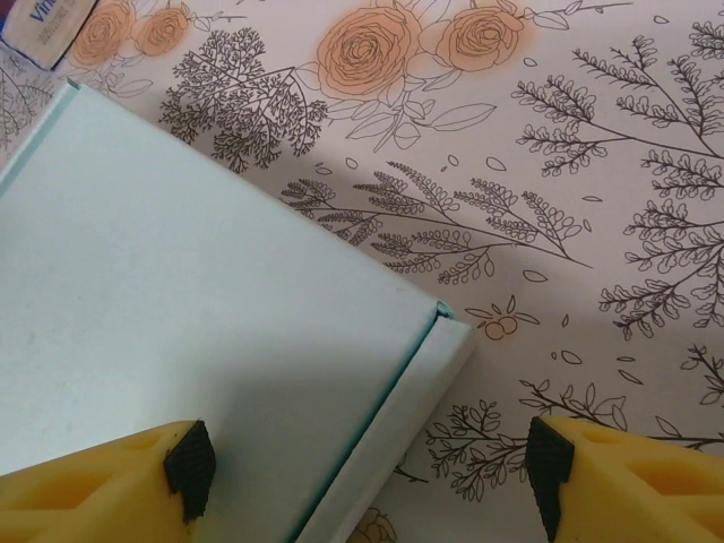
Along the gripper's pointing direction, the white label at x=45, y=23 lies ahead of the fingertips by 172 mm.
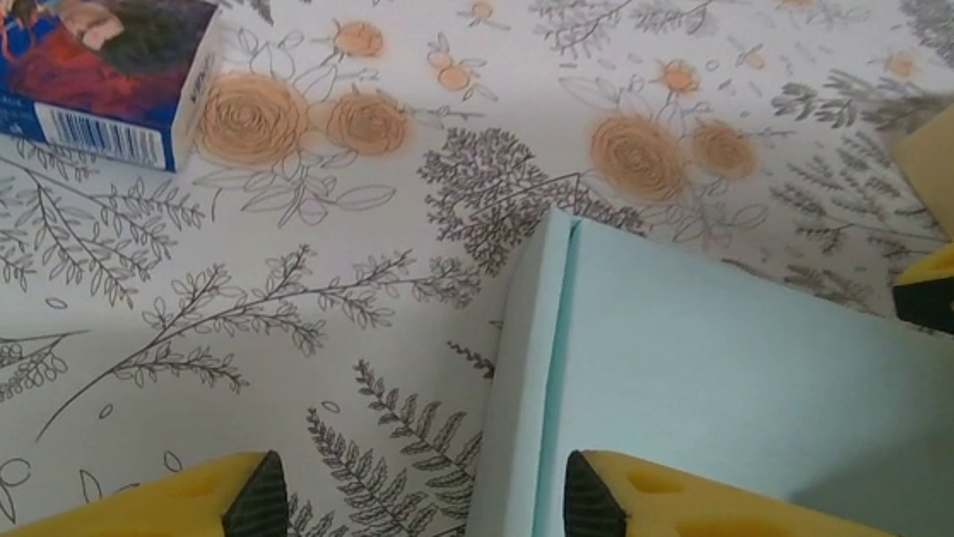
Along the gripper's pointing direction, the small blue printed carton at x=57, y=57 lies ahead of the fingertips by 119 mm.
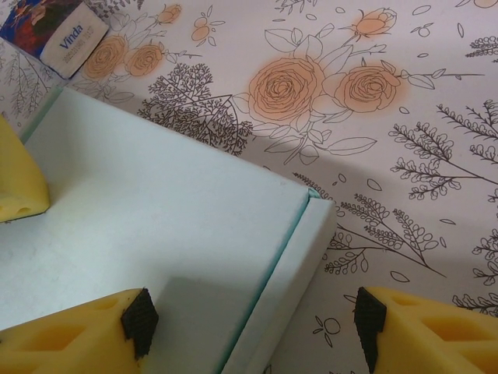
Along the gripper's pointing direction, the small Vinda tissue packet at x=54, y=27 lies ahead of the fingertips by 164 mm.
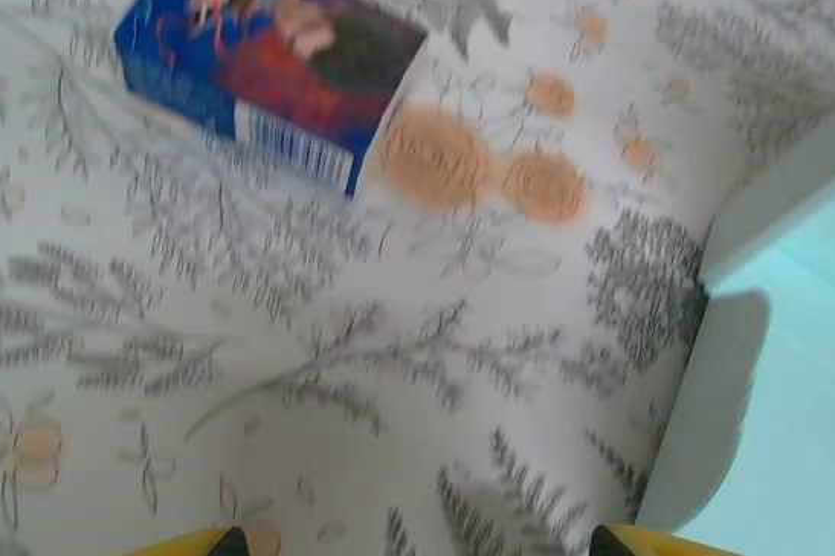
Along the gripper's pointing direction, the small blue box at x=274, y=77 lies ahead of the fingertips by 104 mm.
